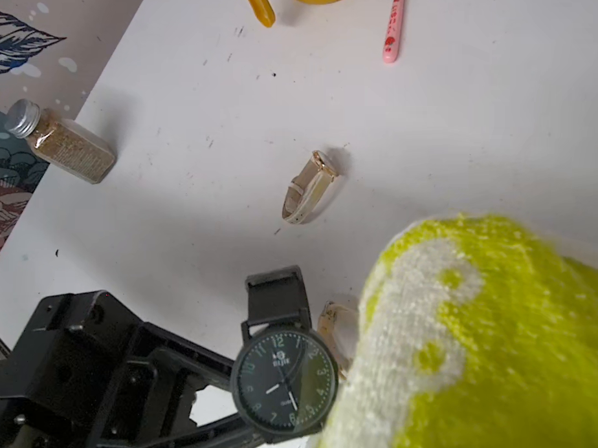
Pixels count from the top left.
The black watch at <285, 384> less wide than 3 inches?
yes
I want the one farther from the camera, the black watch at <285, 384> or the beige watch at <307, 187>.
the beige watch
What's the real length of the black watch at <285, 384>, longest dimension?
2.4 inches
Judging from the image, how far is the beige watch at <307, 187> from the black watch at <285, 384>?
12.3 inches
